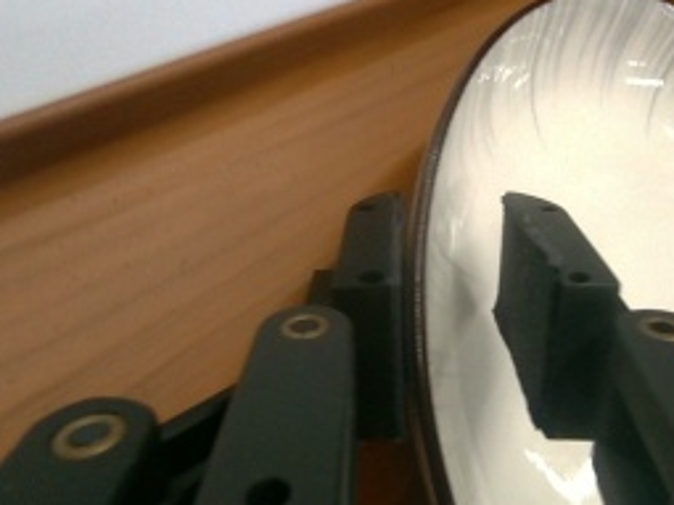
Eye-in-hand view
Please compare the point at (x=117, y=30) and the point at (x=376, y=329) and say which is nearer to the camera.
The point at (x=376, y=329), I think.
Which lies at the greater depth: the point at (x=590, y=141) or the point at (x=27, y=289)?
That's the point at (x=590, y=141).
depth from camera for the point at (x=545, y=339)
79 mm or so.
